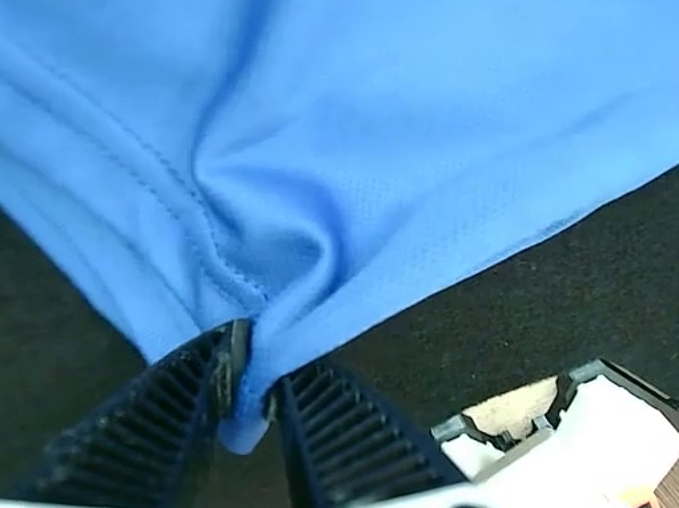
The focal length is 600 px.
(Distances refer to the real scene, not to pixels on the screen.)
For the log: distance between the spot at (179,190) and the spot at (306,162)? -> 32 mm or so.
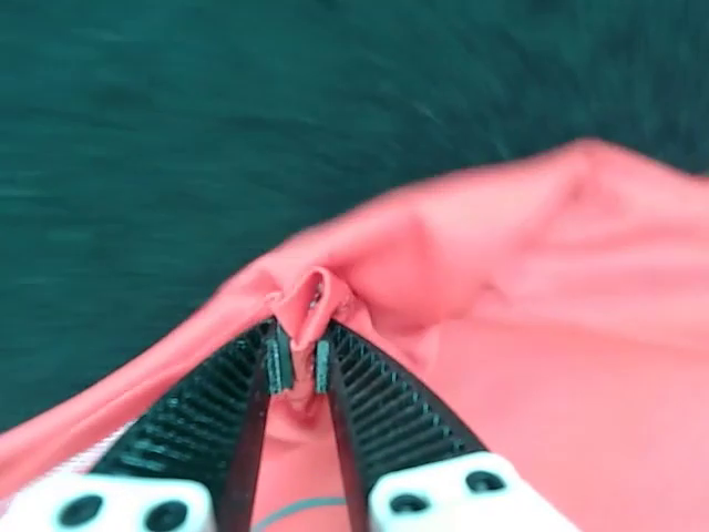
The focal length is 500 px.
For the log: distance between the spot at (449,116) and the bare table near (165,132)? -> 69 mm or so.
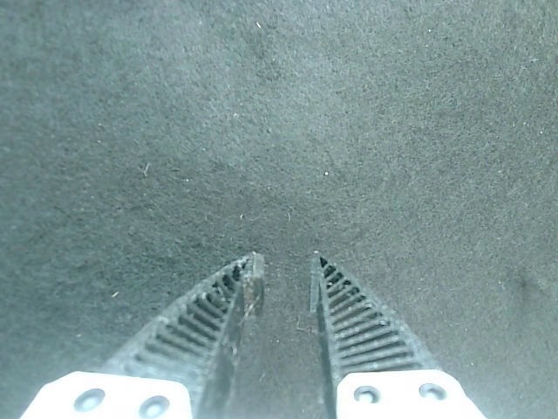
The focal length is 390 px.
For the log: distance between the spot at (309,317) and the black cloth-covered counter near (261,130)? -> 70 mm or so.
